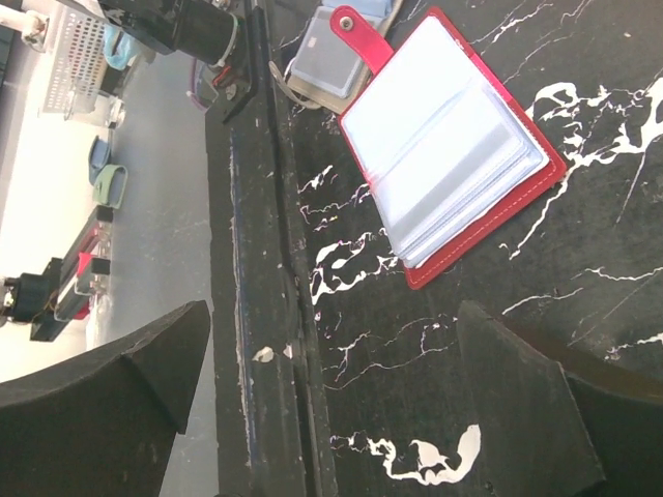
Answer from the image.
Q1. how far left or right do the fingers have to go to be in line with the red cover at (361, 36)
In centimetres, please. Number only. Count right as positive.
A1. +2.1

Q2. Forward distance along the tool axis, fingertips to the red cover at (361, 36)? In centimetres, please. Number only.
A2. 23.9

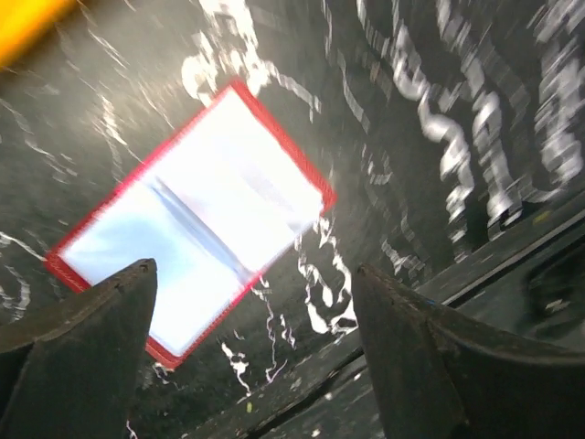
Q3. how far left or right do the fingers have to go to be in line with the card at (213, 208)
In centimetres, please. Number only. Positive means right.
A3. -2.6

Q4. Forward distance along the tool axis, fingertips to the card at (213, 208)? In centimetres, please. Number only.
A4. 8.0

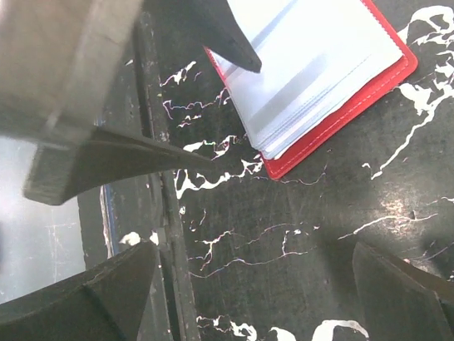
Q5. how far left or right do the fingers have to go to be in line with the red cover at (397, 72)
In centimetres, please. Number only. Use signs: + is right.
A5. +7.4

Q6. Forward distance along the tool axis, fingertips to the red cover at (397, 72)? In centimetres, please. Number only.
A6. 8.4

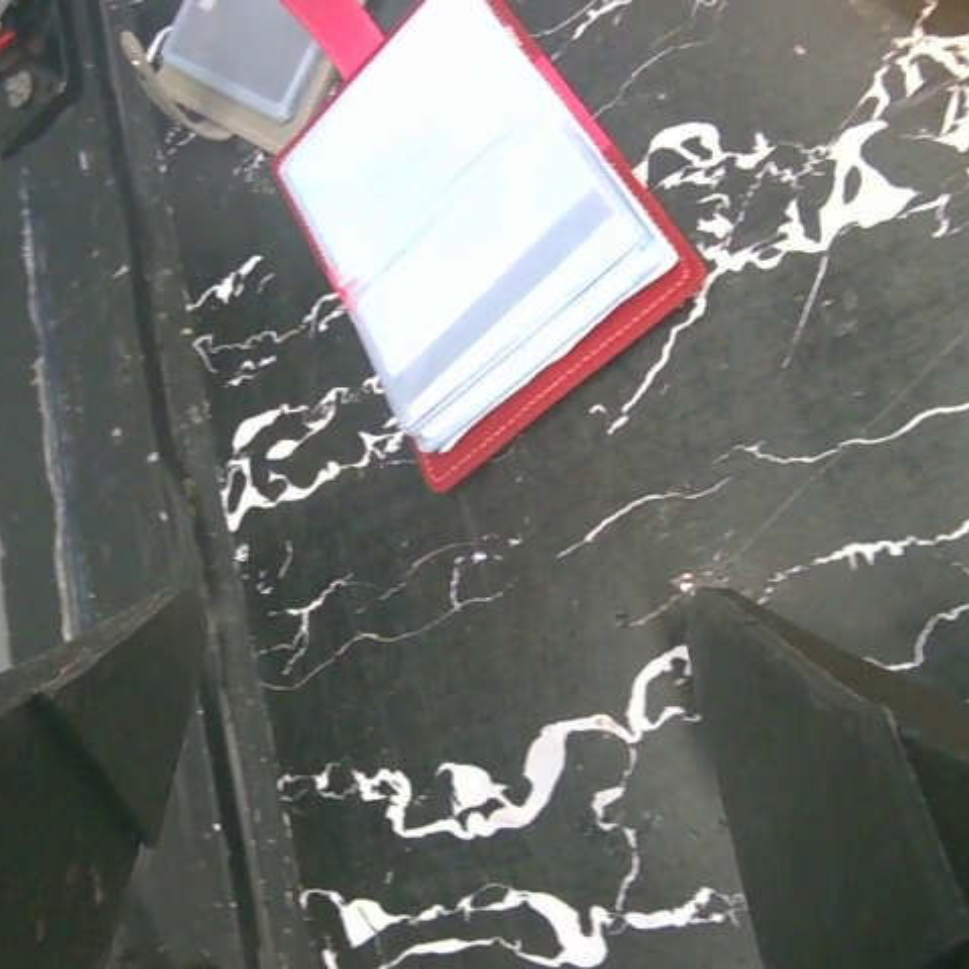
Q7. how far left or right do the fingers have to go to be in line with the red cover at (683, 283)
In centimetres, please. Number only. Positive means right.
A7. +6.5

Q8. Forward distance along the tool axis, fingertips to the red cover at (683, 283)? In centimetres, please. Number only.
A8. 11.3

